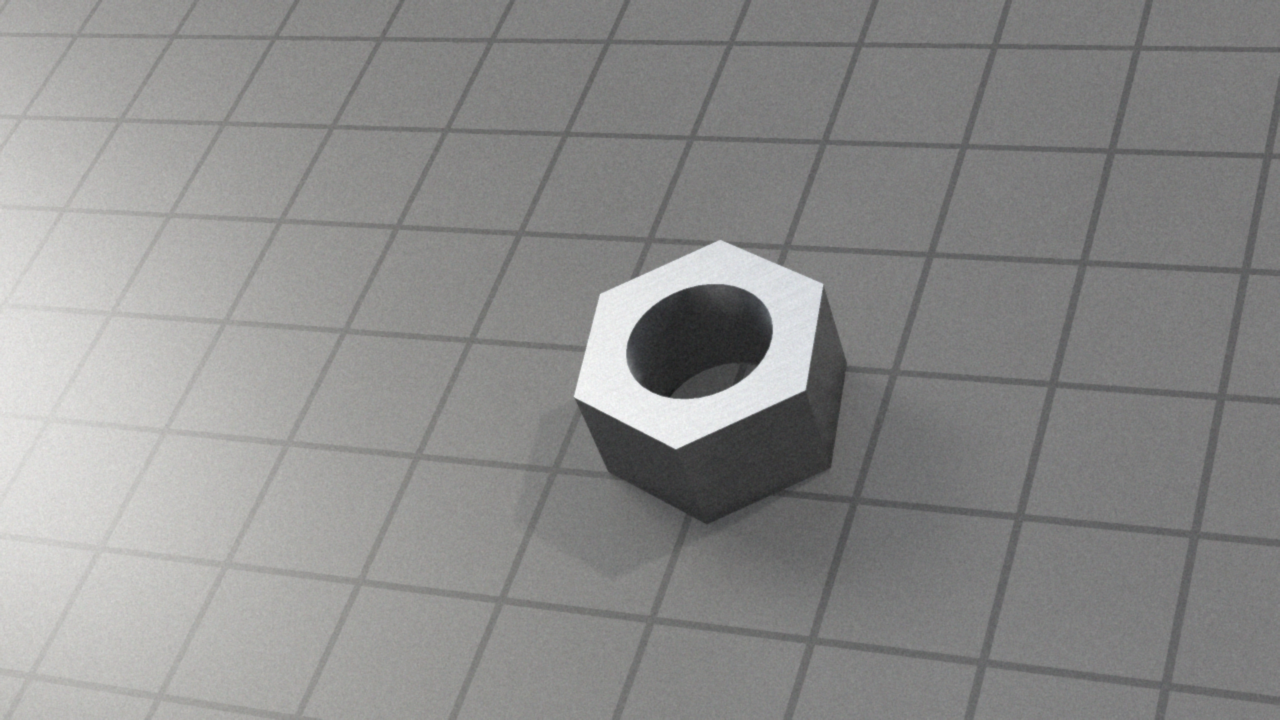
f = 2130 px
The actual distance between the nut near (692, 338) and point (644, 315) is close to 13 mm.
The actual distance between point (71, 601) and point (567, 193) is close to 118 mm.
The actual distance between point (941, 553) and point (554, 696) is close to 64 mm.
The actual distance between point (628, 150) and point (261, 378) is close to 82 mm.
